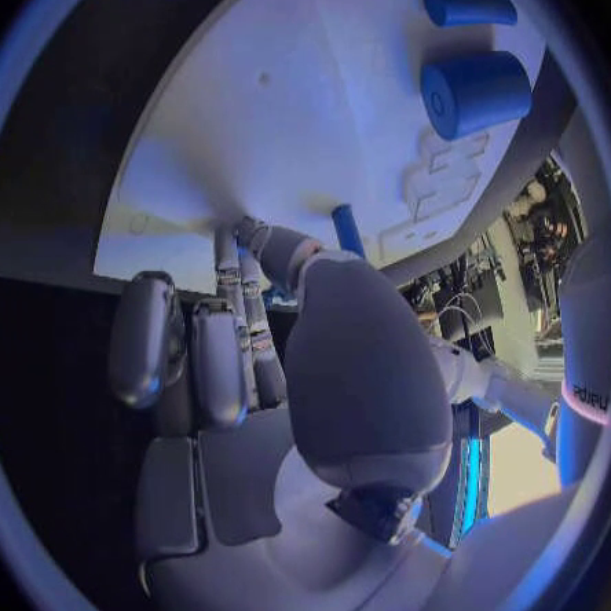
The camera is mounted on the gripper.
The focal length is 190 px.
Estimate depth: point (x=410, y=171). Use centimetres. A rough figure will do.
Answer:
12 centimetres.
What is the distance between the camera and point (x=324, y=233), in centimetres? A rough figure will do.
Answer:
17 centimetres.
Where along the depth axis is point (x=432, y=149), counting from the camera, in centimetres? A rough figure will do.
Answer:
10 centimetres.
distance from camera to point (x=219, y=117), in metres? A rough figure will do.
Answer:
0.06 metres.
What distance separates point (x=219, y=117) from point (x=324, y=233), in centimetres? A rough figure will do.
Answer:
13 centimetres.
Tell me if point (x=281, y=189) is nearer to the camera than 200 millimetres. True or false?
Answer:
True.
